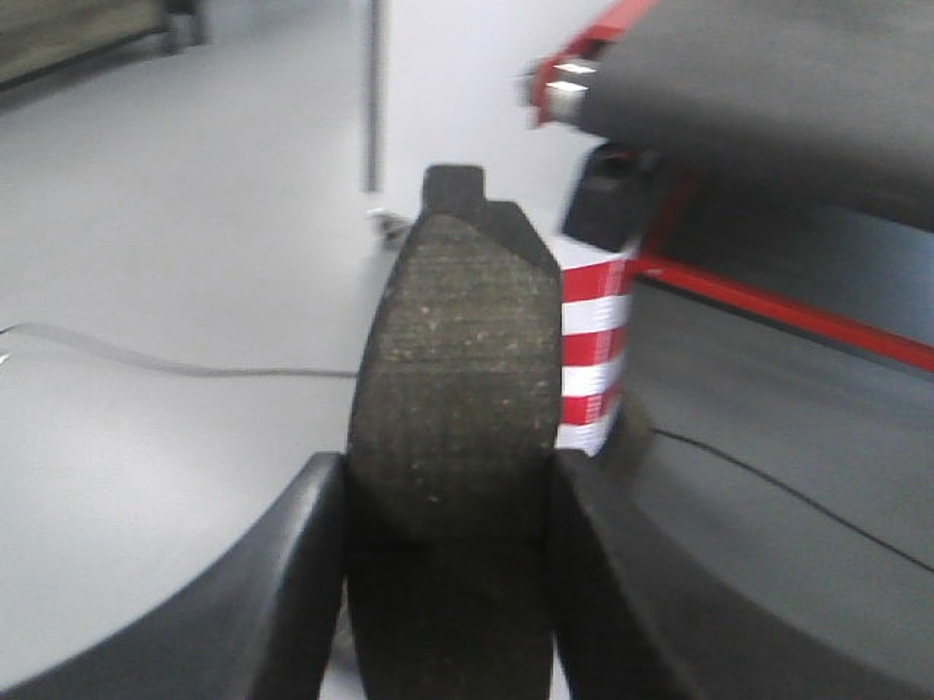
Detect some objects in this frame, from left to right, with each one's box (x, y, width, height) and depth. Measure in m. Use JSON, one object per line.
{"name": "red white striped box", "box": [549, 236, 86, 219], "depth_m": 1.104}
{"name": "conveyor belt", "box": [578, 0, 356, 228], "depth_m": 0.848}

